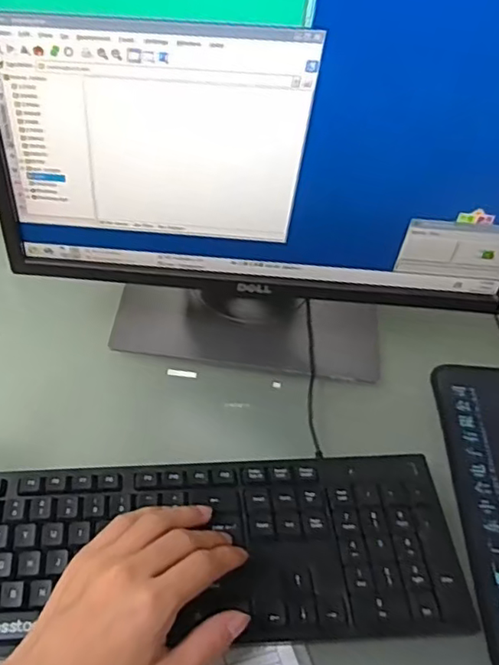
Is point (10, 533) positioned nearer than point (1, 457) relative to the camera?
Yes

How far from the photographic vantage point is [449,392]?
1.769 ft

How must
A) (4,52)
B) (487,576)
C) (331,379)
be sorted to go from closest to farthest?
(4,52) < (487,576) < (331,379)

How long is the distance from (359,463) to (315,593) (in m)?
0.11

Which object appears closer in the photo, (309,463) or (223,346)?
(309,463)

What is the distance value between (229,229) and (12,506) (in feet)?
0.85

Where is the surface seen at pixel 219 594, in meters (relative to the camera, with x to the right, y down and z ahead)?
(-0.021, 0.174, 0.381)

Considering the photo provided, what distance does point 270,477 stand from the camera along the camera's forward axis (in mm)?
437

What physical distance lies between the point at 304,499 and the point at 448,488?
4.90 inches

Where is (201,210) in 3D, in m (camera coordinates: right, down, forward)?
(-0.037, -0.090, 0.439)

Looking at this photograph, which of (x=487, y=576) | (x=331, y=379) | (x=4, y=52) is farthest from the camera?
(x=331, y=379)

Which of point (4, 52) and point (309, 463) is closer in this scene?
point (4, 52)

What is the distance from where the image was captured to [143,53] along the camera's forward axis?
1.185ft

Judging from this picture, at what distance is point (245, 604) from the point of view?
1.244 ft

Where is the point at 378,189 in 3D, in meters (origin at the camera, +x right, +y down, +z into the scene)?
(0.090, -0.102, 0.441)

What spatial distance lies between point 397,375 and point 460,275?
0.356 ft

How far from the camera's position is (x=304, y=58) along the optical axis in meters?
0.36

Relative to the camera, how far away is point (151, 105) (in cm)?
38.6

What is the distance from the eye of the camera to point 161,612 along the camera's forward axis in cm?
31.2

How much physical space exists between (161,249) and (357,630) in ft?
1.00

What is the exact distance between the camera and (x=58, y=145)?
404 mm

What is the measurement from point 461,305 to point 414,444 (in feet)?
0.39

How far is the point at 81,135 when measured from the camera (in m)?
0.40
